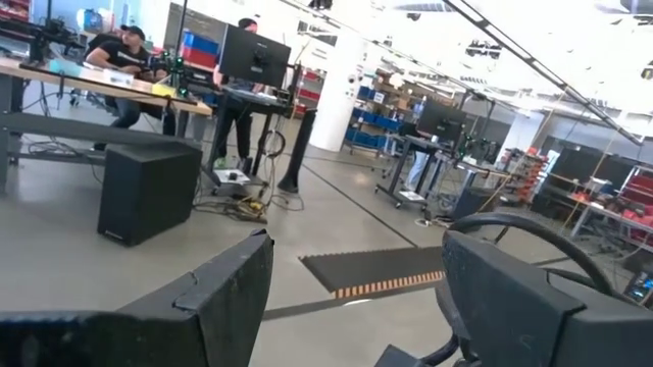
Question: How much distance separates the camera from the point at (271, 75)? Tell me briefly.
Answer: From the lens, the point at (271, 75) is about 3.08m away.

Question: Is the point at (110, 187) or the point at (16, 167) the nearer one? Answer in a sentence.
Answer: Of the point at (110, 187) and the point at (16, 167), nearest the camera position is the point at (110, 187).

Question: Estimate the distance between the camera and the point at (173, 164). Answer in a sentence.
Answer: Looking through the camera, the point at (173, 164) is about 2.05m away.

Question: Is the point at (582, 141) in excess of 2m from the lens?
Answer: yes

